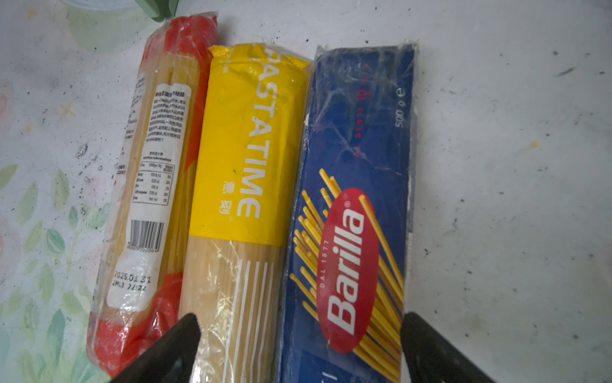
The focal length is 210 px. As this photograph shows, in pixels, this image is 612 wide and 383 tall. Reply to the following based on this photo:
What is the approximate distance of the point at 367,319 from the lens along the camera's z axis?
0.11 metres

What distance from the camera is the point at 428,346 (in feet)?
0.24

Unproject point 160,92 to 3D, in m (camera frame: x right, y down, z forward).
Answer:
(-0.114, -0.085, 0.176)

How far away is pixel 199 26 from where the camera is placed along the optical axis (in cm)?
18.3

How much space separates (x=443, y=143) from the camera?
153 millimetres

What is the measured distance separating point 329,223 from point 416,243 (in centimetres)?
6.9

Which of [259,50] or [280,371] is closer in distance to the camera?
[280,371]

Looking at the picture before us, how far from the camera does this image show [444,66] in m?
0.16

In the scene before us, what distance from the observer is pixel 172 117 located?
0.17 metres

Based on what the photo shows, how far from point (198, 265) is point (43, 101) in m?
0.32

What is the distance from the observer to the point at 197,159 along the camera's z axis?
0.574ft

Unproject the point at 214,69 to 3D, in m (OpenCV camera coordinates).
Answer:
(-0.072, -0.103, 0.178)

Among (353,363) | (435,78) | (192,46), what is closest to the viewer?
(353,363)

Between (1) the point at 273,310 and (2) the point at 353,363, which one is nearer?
(2) the point at 353,363

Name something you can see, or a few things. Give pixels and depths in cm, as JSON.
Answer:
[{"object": "blue Barilla box", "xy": [357, 166], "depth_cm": 12.3}, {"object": "red-ended bag", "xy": [149, 166], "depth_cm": 16.3}, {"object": "yellow bag", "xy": [247, 149], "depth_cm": 15.3}]

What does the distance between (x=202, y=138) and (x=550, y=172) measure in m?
0.24

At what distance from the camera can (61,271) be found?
222 mm

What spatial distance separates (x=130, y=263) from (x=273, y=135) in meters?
0.13
